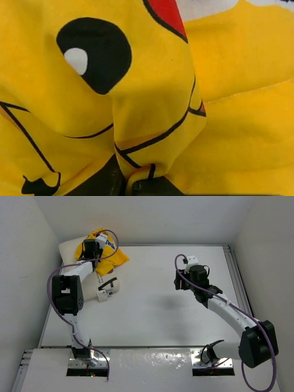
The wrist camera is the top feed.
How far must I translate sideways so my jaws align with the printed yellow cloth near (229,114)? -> About 0.047 meters right.
